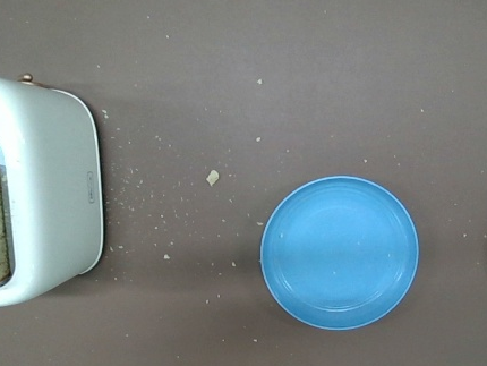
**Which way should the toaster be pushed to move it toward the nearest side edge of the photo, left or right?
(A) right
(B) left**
(B) left

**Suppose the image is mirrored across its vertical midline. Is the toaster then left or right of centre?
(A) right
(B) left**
(A) right

